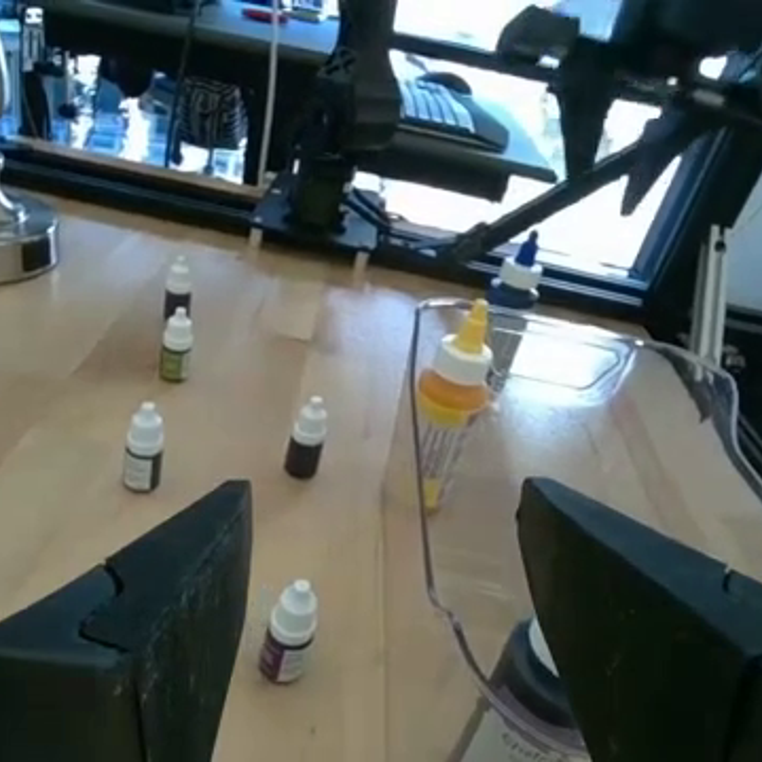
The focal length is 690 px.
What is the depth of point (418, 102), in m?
1.068
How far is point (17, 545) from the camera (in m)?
0.309
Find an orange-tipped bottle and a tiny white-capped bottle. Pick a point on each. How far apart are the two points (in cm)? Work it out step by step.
Orange-tipped bottle: pixel (451, 382), depth ≈ 33.4 cm
Tiny white-capped bottle: pixel (144, 441), depth ≈ 34.0 cm
Gap across the image ≈ 15.4 cm
Depth gap = 34.0 - 33.4 = 0.6 cm
Distance = √(gap across the image² + depth gap²) = √(15.4² + 0.6²) = 15.4 cm
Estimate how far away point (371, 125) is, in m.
0.618
